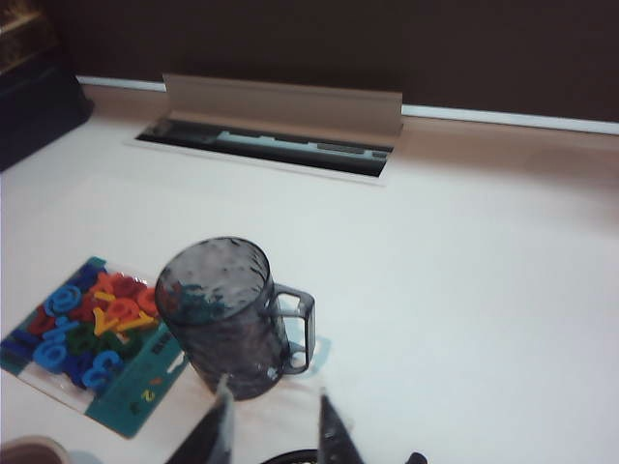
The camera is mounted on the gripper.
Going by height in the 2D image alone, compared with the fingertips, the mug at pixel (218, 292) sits higher.
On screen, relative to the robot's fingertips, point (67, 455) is lower.
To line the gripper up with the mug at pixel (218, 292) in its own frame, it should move 0.071m left and 0.138m down.
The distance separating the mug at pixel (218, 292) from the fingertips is 0.255m.
